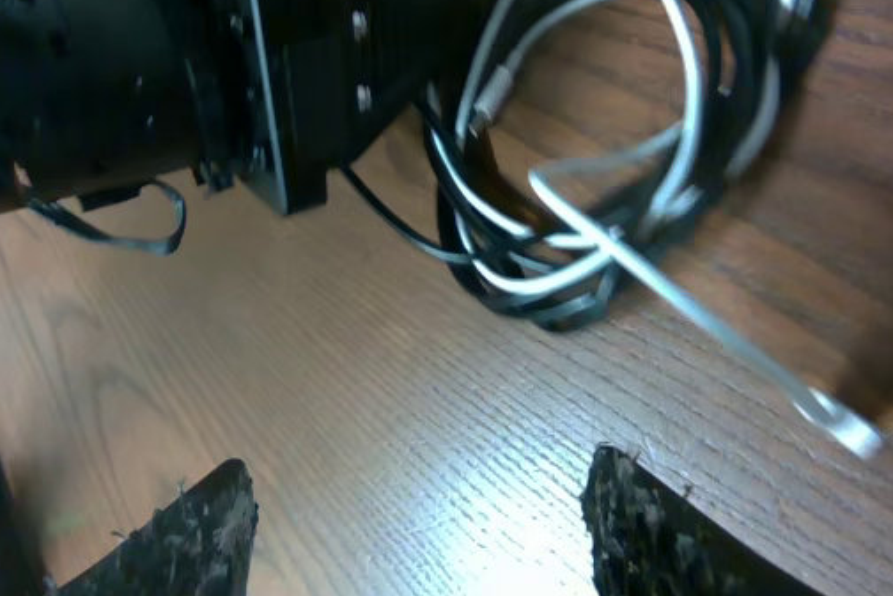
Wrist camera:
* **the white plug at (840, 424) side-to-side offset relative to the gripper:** 10.7 centimeters right
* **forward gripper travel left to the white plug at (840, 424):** 4.4 centimeters
